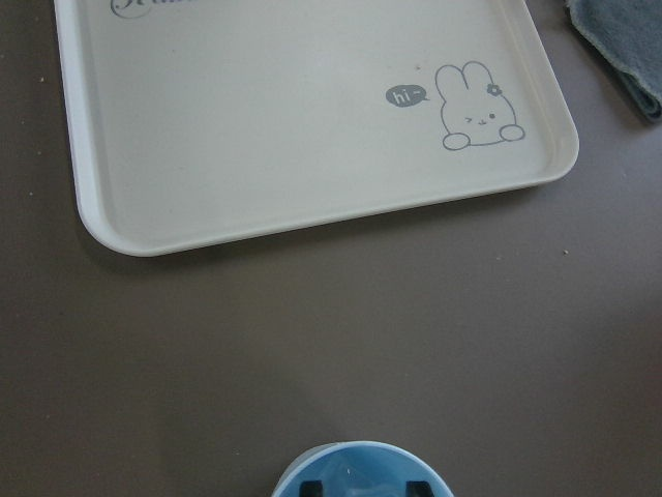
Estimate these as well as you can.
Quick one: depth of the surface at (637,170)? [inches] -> 13.0 inches.
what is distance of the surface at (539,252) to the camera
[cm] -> 30.2 centimetres.
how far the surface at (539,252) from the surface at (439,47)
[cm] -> 15.5 centimetres.
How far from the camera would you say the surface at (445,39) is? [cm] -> 33.5 centimetres.
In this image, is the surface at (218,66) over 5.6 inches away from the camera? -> Yes.
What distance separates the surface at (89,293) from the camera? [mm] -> 253 millimetres.
